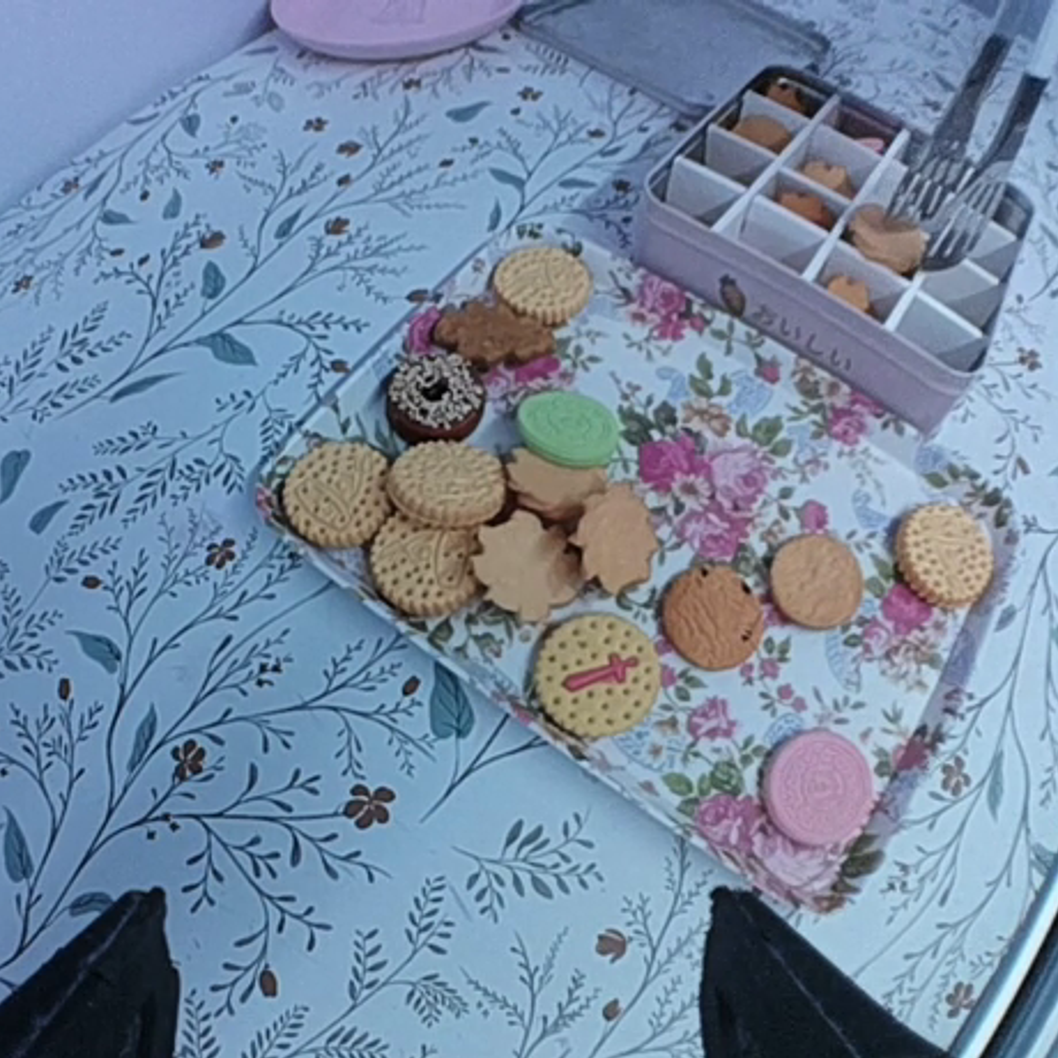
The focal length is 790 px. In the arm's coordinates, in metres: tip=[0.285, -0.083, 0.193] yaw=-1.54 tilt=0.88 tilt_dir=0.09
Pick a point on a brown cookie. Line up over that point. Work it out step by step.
Brown cookie: pixel (709, 608)
Where the gripper would land: (477, 901)
Error right in the image ≈ 0.093 m
Error up in the image ≈ 0.108 m
Image right, in the arm's axes = (cos(yaw), sin(yaw)) = (cos(-1.54), sin(-1.54)) = (0.031, -1.000)
Image up, in the arm's axes = (-sin(yaw), cos(yaw)) = (1.000, 0.031)
Move = error right × image right + error up × image up = 0.093 × (0.031, -1.000) + 0.108 × (1.000, 0.031) = (0.111, -0.090) m
Target = tip + move = (0.285, -0.083) + (0.111, -0.090) = (0.396, -0.173) m
Length of the move = √(0.111² + (-0.090)²) = 0.143 m
Lined up to begin with (within 0.02 m)? 0.143 ≥ 0.02, so no
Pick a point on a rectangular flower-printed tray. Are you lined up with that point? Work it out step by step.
Rectangular flower-printed tray: pixel (750, 449)
Where the gripper would land: (477, 901)
Error right in the image ≈ 0.126 m
Error up in the image ≈ 0.183 m
Image right, in the arm's axes = (cos(yaw), sin(yaw)) = (cos(-1.54), sin(-1.54)) = (0.031, -1.000)
Image up, in the arm's axes = (-sin(yaw), cos(yaw)) = (1.000, 0.031)
Move = error right × image right + error up × image up = 0.126 × (0.031, -1.000) + 0.183 × (1.000, 0.031) = (0.187, -0.120) m
Target = tip + move = (0.285, -0.083) + (0.187, -0.120) = (0.472, -0.203) m
Length of the move = √(0.187² + (-0.120)²) = 0.222 m
Lined up (within 0.02 m)? 0.222 ≥ 0.02, so no
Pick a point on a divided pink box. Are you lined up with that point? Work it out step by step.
Divided pink box: pixel (714, 231)
Where the gripper would land: (477, 901)
Error right in the image ≈ 0.114 m
Error up in the image ≈ 0.266 m
Image right, in the arm's axes = (cos(yaw), sin(yaw)) = (cos(-1.54), sin(-1.54)) = (0.031, -1.000)
Image up, in the arm's axes = (-sin(yaw), cos(yaw)) = (1.000, 0.031)
Move = error right × image right + error up × image up = 0.114 × (0.031, -1.000) + 0.266 × (1.000, 0.031) = (0.270, -0.106) m
Target = tip + move = (0.285, -0.083) + (0.270, -0.106) = (0.555, -0.189) m
Length of the move = √(0.270² + (-0.106)²) = 0.290 m
Lined up (within 0.02 m)? 0.290 ≥ 0.02, so no
